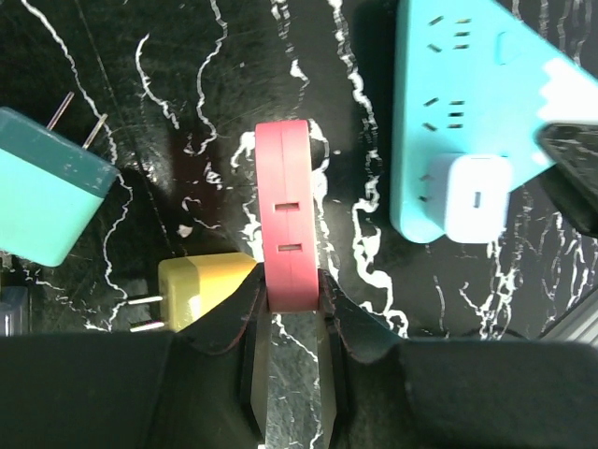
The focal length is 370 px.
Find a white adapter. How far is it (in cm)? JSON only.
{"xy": [470, 186], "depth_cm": 17.0}
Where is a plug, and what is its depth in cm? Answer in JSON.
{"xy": [54, 184], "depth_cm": 12.7}
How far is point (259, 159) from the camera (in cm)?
10.5
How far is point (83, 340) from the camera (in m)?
0.034
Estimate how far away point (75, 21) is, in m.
0.143
